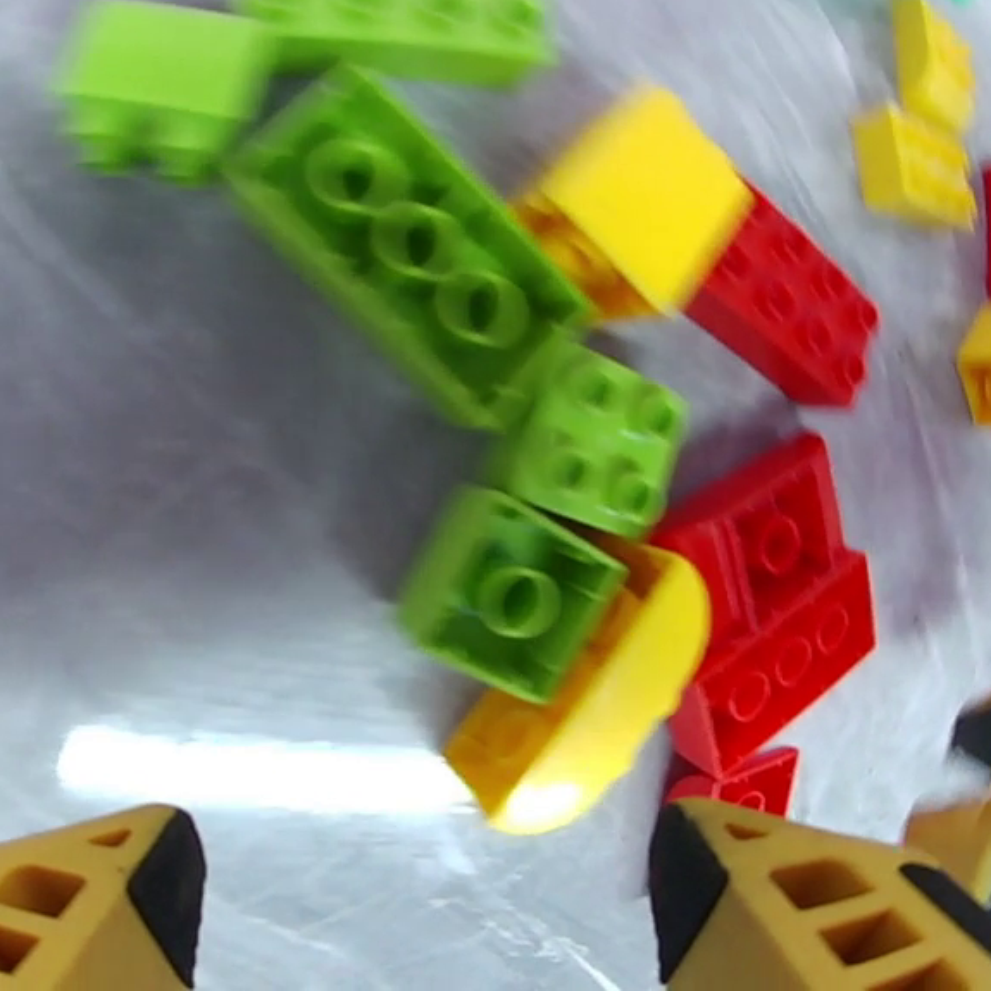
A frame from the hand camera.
If the yellow brick at <590, 702> were exchanged with the long green brick at <409, 245>, would the yellow brick at <590, 702> have to travel rightward in the camera's view?
Answer: No
Suppose the long green brick at <409, 245> leans over sideways onto the yellow brick at <590, 702>. Which side of the long green brick at <409, 245> should be propped, left or right, camera's view?
Answer: Right
